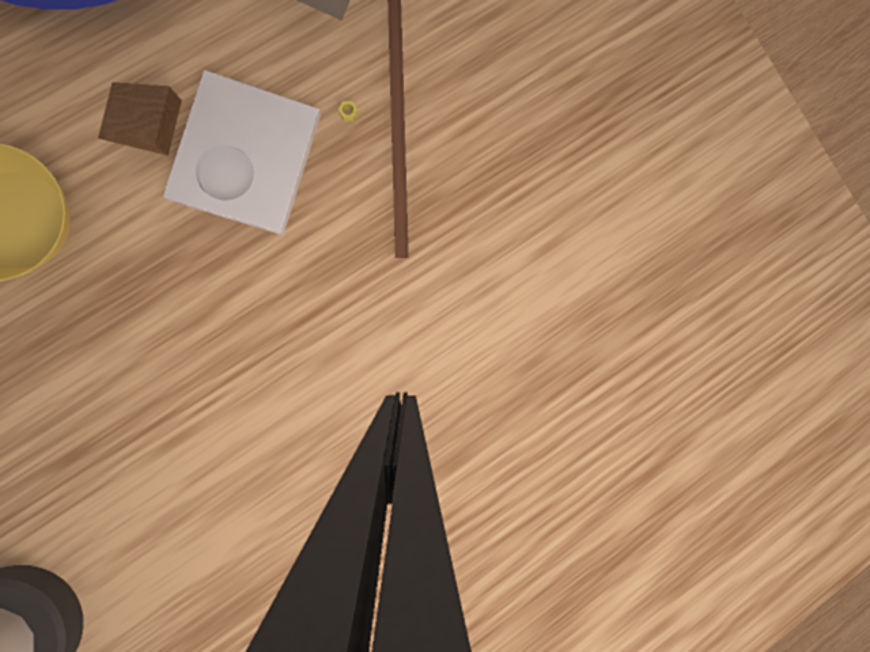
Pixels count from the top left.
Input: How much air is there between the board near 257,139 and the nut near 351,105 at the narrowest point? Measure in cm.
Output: 1.4
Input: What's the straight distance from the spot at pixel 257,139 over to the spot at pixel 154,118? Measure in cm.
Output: 7.0
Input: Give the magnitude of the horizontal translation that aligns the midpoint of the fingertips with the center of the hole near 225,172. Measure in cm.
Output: 18.8
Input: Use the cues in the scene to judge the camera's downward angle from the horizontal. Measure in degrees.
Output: 84
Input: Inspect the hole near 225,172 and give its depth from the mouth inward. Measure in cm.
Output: 0.6
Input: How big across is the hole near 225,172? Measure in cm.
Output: 4.2
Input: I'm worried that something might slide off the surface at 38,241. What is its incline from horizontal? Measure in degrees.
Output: 0
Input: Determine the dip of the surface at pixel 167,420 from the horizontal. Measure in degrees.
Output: 0
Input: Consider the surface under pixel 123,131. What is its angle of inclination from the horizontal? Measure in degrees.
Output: 20
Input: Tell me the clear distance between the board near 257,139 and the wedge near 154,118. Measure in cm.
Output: 1.0
